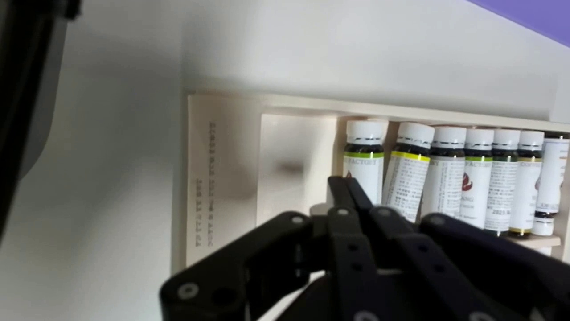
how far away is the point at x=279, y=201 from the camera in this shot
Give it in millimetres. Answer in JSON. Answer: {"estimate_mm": 209}
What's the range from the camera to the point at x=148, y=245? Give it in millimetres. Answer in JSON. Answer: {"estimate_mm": 187}
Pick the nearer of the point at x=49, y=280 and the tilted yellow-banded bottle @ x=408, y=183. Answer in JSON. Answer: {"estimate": "point at x=49, y=280"}
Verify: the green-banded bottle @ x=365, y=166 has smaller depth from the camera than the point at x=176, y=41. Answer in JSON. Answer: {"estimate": false}
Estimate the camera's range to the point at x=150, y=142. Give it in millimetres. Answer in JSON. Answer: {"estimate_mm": 181}
